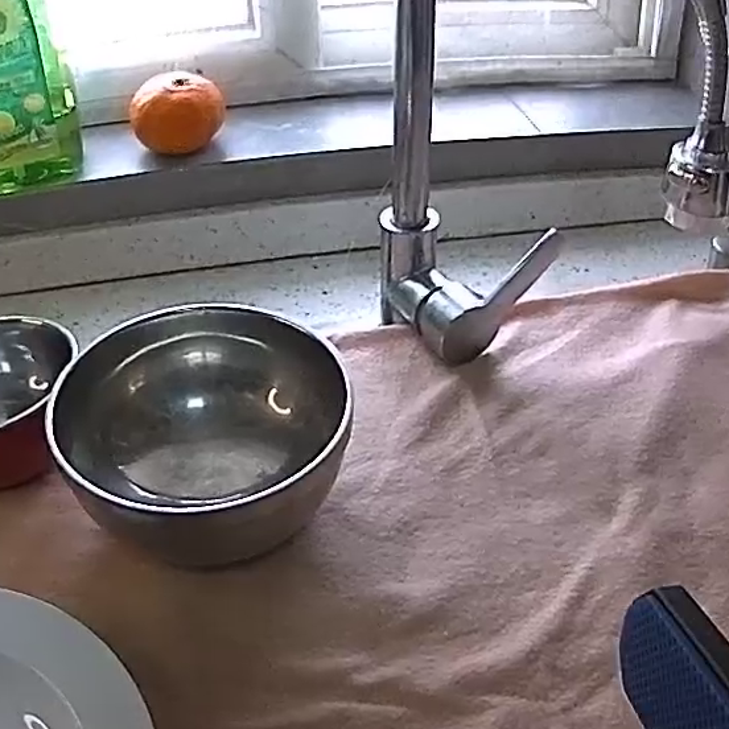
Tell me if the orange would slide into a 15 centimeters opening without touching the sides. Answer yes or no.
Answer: Yes.
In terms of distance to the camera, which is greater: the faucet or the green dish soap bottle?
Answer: Farther: the green dish soap bottle
